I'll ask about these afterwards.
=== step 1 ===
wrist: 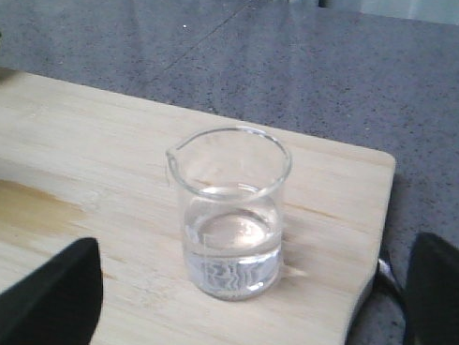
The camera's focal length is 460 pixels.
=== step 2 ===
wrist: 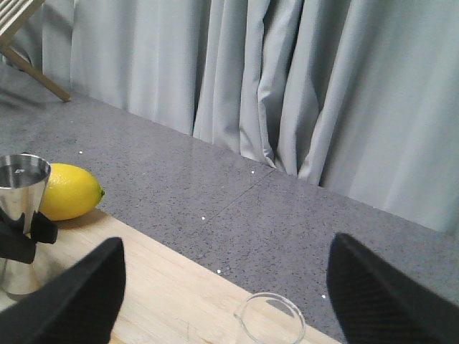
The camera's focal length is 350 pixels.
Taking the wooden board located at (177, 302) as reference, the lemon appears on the left side in the photo.
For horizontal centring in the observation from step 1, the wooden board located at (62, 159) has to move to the right.
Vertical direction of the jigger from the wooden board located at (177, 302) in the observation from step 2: up
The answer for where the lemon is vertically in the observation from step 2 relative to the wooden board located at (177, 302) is up.
